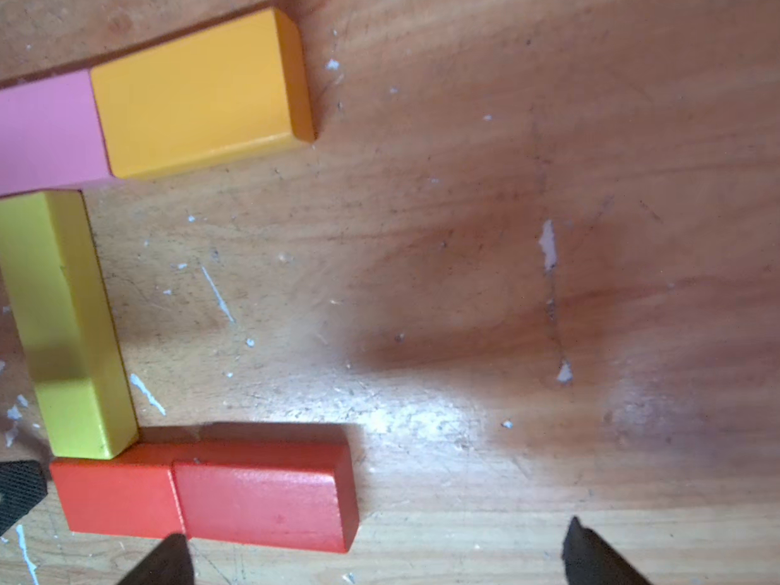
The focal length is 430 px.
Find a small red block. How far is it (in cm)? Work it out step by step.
Position in the image: (116, 496)
Opposite edges: (116, 457), (117, 534)
Size in pixels = √((117 - 116)² + (534 - 457)²) = 77 px
Actual size ≈ 3.1 cm
Distance = focal length · actual size / size in pixels = 430 · 3.1 / 77 = 17.3 cm
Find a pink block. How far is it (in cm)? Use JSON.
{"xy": [28, 130], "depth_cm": 13.9}
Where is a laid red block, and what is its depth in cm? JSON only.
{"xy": [259, 493], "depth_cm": 14.4}
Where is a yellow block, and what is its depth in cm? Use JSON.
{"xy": [200, 102], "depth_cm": 12.0}
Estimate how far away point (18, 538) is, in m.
0.211
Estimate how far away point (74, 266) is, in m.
0.152
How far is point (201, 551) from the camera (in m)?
0.179
